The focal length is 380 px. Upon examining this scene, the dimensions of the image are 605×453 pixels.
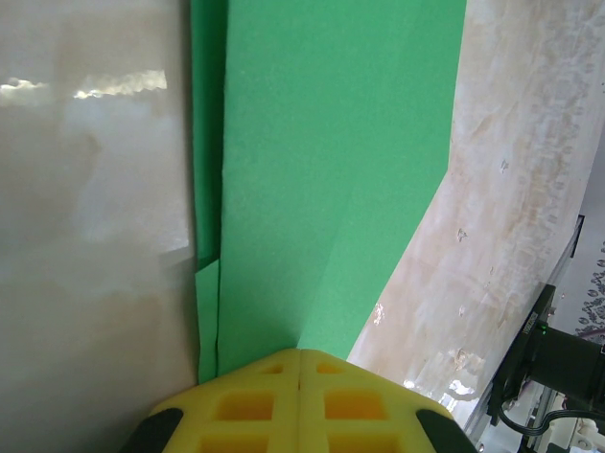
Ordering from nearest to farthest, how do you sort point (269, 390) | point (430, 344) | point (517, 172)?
point (269, 390) → point (430, 344) → point (517, 172)

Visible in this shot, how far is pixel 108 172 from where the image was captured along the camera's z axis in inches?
1.87

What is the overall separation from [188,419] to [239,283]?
24 millimetres

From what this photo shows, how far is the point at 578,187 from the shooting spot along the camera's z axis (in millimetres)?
463

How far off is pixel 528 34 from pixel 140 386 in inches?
7.53

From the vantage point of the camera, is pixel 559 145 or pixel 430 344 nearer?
pixel 430 344

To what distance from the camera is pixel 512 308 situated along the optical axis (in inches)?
12.78

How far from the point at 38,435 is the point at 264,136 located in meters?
0.055

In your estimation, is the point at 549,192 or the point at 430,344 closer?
the point at 430,344

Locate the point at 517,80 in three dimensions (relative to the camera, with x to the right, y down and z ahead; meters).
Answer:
(0.094, -0.064, 0.166)

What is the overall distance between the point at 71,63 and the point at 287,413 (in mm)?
58

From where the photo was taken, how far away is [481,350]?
0.880ft

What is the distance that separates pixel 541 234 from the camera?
0.335 m

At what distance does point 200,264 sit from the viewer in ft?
0.206

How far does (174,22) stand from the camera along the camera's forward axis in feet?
0.160

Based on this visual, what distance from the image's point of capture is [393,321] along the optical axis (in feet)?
0.438

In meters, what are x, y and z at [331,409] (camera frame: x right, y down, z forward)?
(0.005, 0.035, 0.071)

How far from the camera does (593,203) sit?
1.986ft

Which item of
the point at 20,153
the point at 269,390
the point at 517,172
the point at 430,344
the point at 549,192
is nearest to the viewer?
the point at 20,153

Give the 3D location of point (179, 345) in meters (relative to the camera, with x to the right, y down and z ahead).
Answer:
(-0.021, 0.020, 0.064)

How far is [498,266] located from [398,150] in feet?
0.571

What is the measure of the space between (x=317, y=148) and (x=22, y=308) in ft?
0.181
